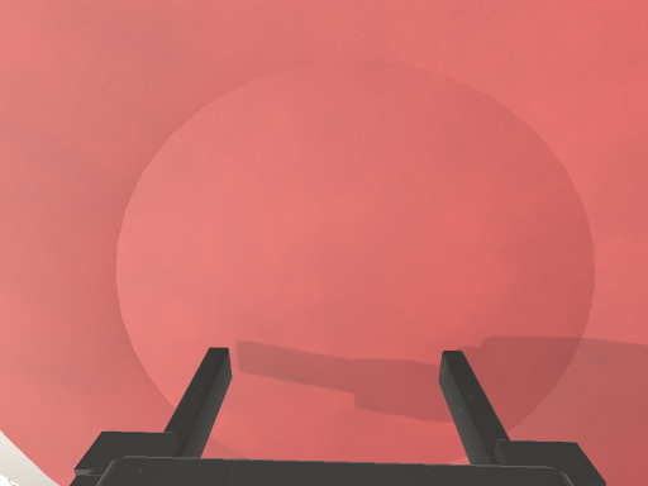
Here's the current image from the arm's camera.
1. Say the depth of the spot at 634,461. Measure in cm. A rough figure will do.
About 12 cm
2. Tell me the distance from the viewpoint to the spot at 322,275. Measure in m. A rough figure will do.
About 0.11 m
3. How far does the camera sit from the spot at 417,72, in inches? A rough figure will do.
About 3 in
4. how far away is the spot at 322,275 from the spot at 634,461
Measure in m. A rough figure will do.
About 0.12 m
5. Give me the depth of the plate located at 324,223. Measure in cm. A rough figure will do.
About 10 cm
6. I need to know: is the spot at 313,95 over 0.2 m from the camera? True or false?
False
